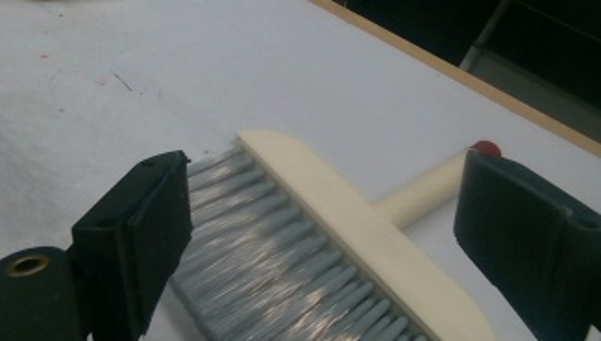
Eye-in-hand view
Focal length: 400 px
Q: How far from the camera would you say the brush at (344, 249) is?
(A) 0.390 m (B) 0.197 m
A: (B) 0.197 m
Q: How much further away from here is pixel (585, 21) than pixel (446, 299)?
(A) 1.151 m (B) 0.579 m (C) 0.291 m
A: (A) 1.151 m
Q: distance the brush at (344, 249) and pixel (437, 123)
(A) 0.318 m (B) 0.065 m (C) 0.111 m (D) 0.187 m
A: (D) 0.187 m
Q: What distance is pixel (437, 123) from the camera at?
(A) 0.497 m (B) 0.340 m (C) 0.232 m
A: (B) 0.340 m
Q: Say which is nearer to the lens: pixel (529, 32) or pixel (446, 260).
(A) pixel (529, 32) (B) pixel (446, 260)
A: (B) pixel (446, 260)
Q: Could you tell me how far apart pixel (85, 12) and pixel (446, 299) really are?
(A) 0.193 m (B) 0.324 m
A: (B) 0.324 m
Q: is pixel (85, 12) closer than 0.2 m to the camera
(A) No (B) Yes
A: (A) No
